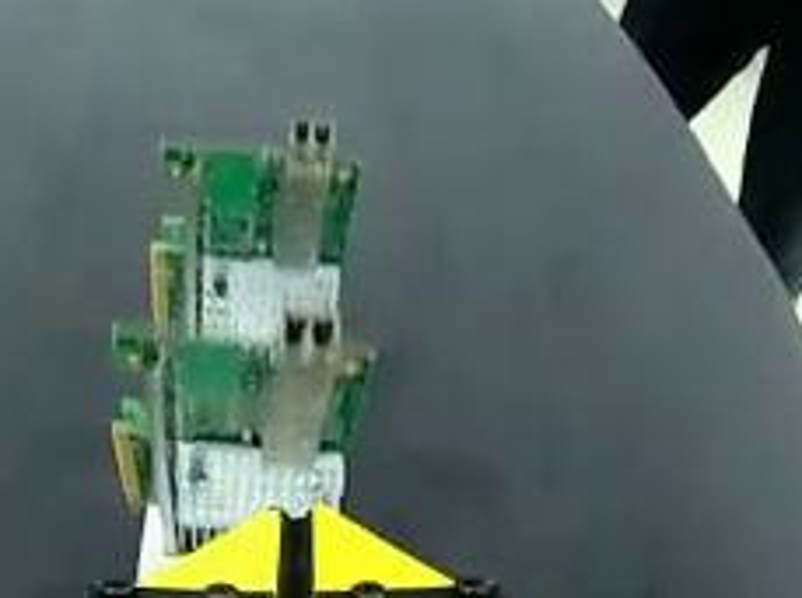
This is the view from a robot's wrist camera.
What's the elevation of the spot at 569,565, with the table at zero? Relative to the table, the height of the spot at 569,565 is 0.0 cm.
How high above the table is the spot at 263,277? Measured up from the table, the spot at 263,277 is at 9.9 cm.
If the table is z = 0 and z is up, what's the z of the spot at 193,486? The spot at 193,486 is 8.8 cm above the table.
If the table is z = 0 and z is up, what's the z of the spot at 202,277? Measured up from the table, the spot at 202,277 is at 9.7 cm.
